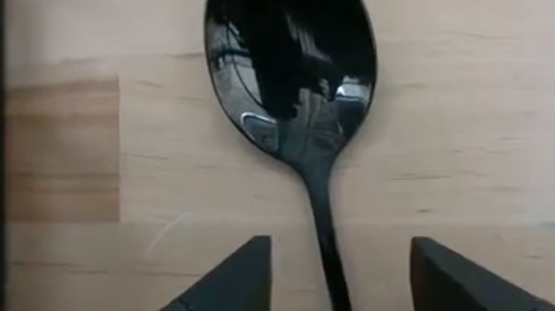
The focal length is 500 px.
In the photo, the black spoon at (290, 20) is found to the left of the gripper.
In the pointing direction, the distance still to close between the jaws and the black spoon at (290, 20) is 0.016 meters.
